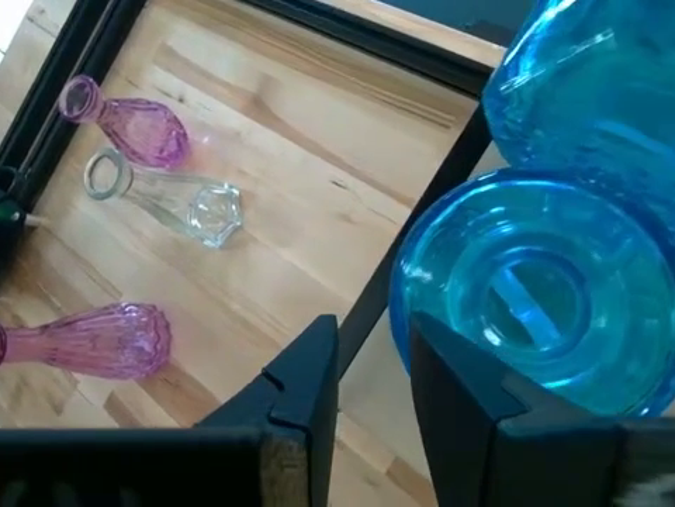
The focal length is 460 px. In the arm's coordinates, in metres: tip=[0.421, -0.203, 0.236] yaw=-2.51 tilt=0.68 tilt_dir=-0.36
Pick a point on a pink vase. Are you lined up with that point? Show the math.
Pink vase: pixel (110, 342)
Going straight down, the gripper lands at: (481, 339)
Error right in the picture ≈ -0.284 m
Error up in the picture ≈ -0.003 m
Picture right, in the arm's axes = (cos(yaw), sin(yaw)) = (cos(-2.51), sin(-2.51)) = (-0.807, -0.590)
Picture up, in the arm's axes = (-sin(yaw), cos(yaw)) = (0.590, -0.807)
Move = error right · picture right + error up · picture up = -0.284 · (-0.807, -0.590) + (-0.003) · (0.590, -0.807) = (0.227, 0.170) m
New position = tip + move = (0.421, -0.203) + (0.227, 0.170) = (0.648, -0.033) m
Length of the move = √(0.227² + 0.170²) = 0.284 m
Lined up (within 0.02 m)? 0.284 ≥ 0.02, so no
